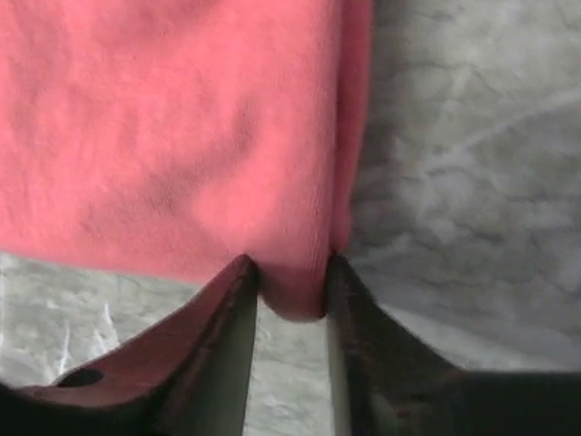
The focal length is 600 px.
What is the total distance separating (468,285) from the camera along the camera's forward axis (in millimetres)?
137

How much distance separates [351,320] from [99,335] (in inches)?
5.29

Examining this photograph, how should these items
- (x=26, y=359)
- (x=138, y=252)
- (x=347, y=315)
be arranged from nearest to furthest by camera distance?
(x=347, y=315) < (x=138, y=252) < (x=26, y=359)

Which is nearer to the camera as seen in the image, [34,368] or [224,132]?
[224,132]

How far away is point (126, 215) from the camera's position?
14.5 cm

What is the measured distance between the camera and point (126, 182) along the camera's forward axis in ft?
0.465

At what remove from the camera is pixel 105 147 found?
141 mm

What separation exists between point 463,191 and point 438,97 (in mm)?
21

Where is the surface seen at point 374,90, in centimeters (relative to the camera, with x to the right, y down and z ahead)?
(1.8, -2.7, 12.4)

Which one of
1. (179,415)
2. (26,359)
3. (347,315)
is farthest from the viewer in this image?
(26,359)

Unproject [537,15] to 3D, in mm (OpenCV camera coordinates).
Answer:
(45, -36, 104)

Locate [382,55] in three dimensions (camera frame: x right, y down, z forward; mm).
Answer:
(19, -33, 119)

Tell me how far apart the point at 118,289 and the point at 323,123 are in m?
0.104

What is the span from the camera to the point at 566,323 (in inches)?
5.15

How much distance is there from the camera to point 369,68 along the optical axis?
0.399 ft

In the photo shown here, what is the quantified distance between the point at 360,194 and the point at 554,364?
0.197 feet

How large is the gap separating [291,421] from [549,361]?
8.4cm

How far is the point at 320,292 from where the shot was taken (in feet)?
0.464

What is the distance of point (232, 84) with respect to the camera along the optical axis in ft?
0.405

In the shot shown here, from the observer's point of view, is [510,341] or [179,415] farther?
[510,341]

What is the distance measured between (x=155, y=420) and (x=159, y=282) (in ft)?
0.398

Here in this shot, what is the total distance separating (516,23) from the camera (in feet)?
0.348

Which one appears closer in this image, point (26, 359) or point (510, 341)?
point (510, 341)
